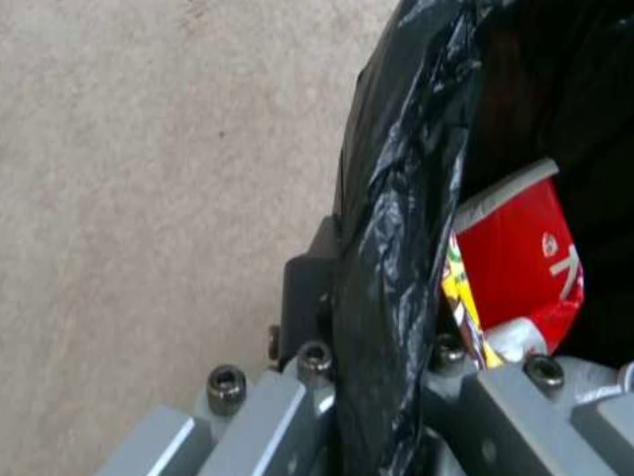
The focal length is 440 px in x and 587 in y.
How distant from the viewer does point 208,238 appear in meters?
0.40

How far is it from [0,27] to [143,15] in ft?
0.48

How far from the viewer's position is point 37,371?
333 millimetres

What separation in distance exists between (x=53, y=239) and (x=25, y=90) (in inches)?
5.36

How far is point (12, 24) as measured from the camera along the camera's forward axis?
45.0 centimetres

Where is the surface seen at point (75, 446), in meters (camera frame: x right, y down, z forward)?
(-0.184, 0.119, 0.317)

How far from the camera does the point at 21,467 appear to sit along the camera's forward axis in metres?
0.31

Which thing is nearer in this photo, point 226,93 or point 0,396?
point 0,396

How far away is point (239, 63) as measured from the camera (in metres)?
0.48

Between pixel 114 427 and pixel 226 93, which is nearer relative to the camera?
pixel 114 427

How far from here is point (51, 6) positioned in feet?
1.53

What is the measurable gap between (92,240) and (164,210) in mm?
65

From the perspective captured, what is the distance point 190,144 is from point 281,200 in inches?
3.96

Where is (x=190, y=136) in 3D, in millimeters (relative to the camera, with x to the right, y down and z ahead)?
(-126, -76, 431)

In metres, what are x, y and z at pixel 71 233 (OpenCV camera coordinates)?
(-0.219, -0.003, 0.375)

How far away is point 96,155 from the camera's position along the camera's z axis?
0.41m

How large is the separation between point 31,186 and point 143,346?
16.0 centimetres

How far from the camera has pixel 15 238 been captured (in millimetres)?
366

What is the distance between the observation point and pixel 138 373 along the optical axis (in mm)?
345

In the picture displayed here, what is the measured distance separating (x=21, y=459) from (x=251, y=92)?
323 millimetres
